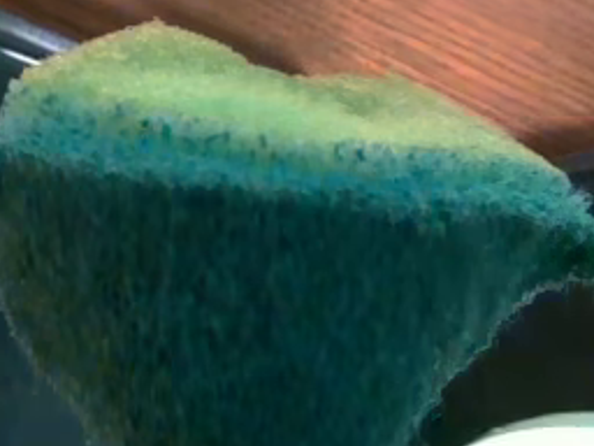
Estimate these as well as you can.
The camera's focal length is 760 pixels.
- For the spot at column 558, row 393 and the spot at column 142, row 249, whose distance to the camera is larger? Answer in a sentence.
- Between the spot at column 558, row 393 and the spot at column 142, row 249, the one lying at greater depth is the spot at column 558, row 393.
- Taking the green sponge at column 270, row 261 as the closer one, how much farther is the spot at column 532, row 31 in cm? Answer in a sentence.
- In this image, the spot at column 532, row 31 is behind the green sponge at column 270, row 261 by roughly 30.2 cm.
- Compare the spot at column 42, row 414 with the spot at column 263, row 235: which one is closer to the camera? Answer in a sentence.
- For the spot at column 42, row 414 versus the spot at column 263, row 235, closer to the camera is the spot at column 263, row 235.
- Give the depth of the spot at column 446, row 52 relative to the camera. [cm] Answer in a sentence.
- The distance from the camera to the spot at column 446, row 52 is 35.2 cm.
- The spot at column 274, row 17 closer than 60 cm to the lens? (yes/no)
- Yes.
